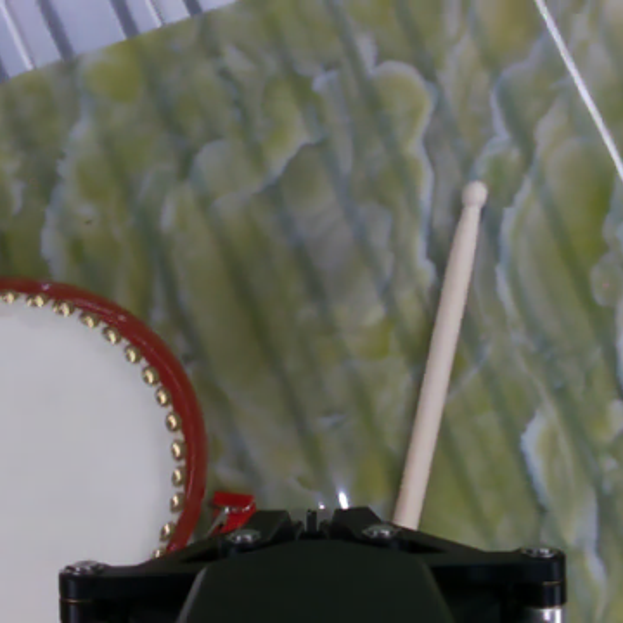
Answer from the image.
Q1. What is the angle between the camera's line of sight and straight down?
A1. approx. 7 deg

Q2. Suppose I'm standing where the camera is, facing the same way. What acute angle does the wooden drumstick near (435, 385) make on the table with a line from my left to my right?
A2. approx. 77 deg

